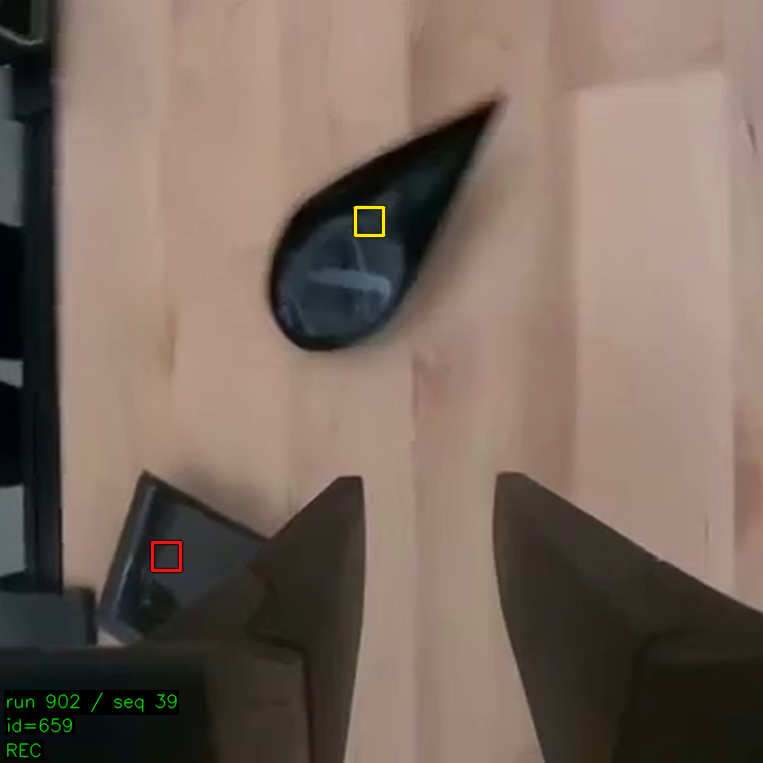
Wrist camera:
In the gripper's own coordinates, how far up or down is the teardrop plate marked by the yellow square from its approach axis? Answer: up by 3.0 centimetres
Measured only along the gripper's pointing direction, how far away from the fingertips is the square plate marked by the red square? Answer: 10.3 centimetres
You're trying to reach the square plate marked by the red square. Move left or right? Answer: left
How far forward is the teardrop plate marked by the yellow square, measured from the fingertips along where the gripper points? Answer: 11.3 centimetres
